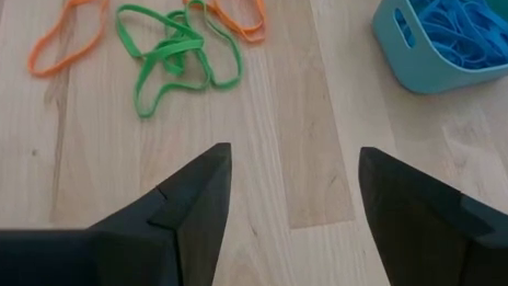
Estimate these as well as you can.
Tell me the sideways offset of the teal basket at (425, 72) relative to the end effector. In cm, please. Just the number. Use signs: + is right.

10.8

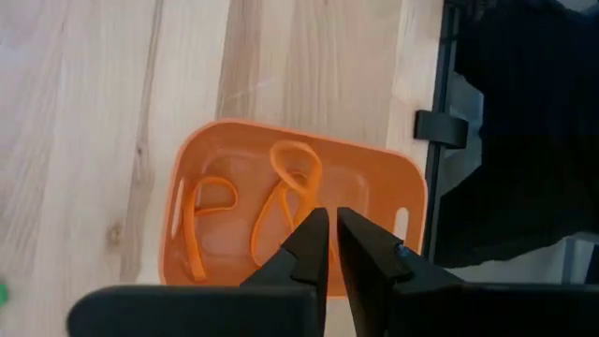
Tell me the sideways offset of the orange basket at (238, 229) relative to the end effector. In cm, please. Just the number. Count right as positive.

-5.6

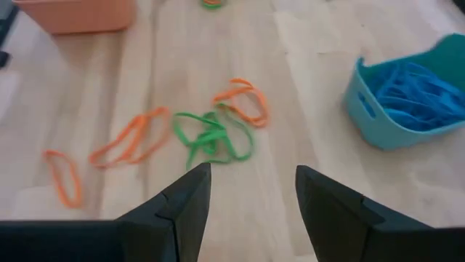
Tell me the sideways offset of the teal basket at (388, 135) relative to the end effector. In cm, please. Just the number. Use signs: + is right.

14.4

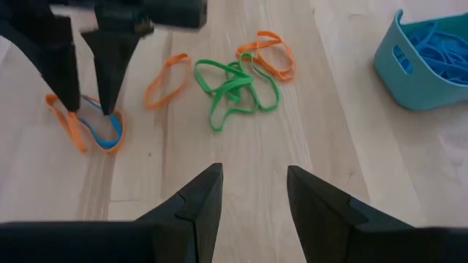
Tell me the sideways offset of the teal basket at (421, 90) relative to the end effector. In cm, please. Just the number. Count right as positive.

16.8

